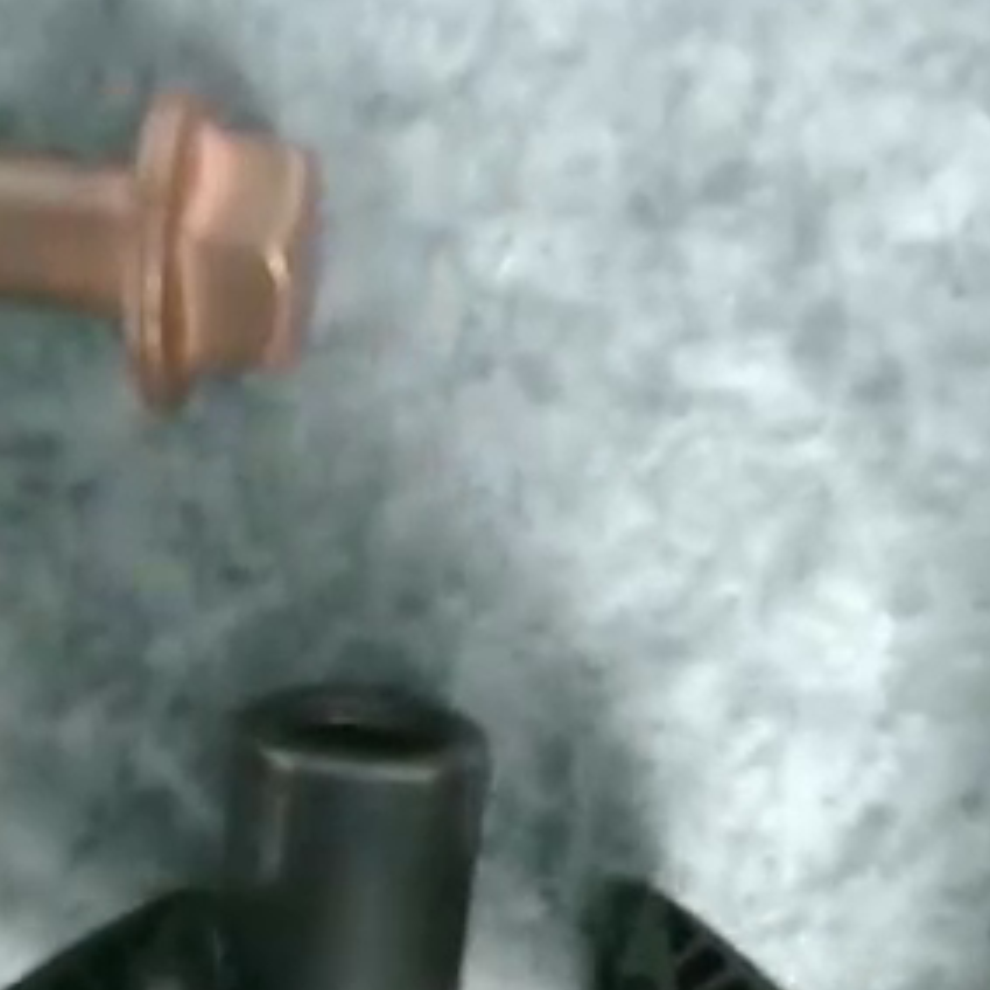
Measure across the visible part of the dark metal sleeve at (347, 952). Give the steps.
True span: about 1.7 cm
Edges: (218, 940), (459, 964)
Span in the image = sqrt((459 - 218)^2 + (964 - 940)^2) = 242 px
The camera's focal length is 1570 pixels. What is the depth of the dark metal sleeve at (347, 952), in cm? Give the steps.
Distance = focal length * true span / span in the image = 1570 * 1.7 / 242 = 11.0 cm
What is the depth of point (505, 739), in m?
0.115
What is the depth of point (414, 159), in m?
0.106
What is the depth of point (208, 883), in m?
0.119
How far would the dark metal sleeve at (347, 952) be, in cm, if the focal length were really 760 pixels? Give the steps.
Distance = focal length * true span / span in the image = 760 * 1.7 / 242 = 5.3 cm
